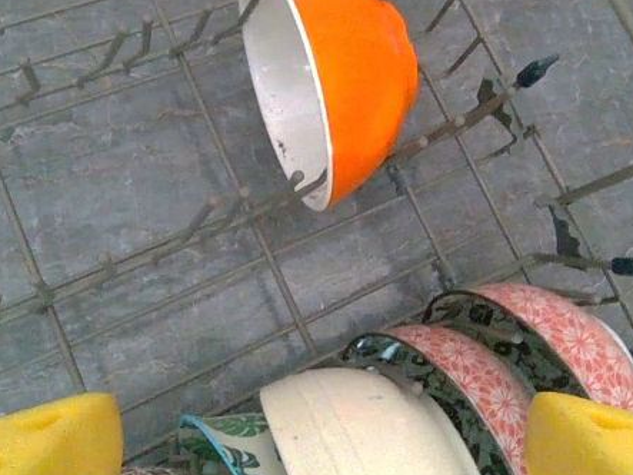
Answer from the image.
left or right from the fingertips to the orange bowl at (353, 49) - Right
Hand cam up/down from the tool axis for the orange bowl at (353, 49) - Up
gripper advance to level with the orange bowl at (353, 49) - 6 inches
